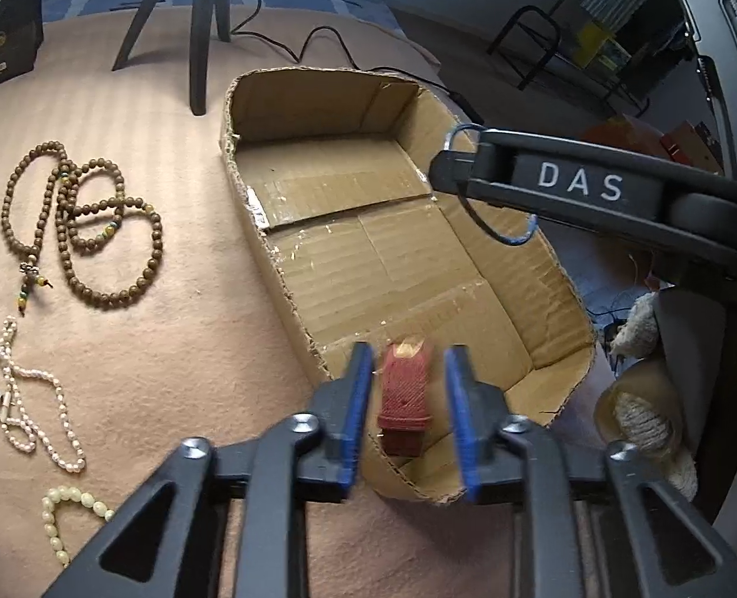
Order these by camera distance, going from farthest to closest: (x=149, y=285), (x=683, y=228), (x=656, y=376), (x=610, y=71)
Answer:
(x=610, y=71) > (x=149, y=285) > (x=656, y=376) > (x=683, y=228)

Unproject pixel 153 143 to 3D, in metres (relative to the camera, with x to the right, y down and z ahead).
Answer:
(-0.165, -0.110, 0.218)

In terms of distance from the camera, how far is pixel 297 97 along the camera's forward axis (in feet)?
0.745

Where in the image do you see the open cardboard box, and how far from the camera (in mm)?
(346, 256), 235 mm

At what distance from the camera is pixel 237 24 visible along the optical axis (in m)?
0.314

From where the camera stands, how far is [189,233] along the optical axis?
8.01 inches

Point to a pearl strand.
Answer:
(24, 408)

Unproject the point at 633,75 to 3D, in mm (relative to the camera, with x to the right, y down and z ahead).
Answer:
(1638, -1378, 1486)

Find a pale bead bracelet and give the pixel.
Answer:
(71, 509)

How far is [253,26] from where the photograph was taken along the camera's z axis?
0.322 meters

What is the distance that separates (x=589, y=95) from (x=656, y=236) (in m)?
2.901

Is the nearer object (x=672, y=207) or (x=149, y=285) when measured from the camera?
(x=672, y=207)

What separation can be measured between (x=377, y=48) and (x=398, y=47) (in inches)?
2.01

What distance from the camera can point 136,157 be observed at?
0.208 metres

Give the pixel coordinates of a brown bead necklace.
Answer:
[83,221]

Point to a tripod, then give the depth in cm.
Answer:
[199, 10], 19.0 cm

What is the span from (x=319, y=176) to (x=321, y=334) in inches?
4.62

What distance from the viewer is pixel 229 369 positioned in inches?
7.17

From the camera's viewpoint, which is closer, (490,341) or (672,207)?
(672,207)

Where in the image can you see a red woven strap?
[404, 396]

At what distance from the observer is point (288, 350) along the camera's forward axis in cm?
19.9

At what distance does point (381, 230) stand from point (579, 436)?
0.769ft

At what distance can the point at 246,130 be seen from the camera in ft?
0.750
